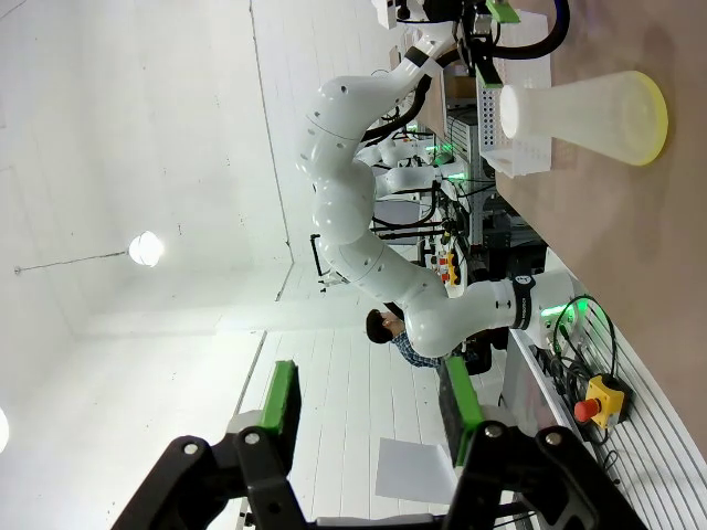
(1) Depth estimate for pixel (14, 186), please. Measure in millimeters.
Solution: 3033 mm.
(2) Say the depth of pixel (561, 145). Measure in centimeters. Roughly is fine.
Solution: 56 cm.
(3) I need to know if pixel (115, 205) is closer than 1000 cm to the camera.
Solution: Yes.
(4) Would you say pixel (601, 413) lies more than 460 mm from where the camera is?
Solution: Yes.
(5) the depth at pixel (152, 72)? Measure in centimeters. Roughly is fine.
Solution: 387 cm.
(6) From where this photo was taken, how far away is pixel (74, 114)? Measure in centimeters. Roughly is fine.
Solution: 382 cm.
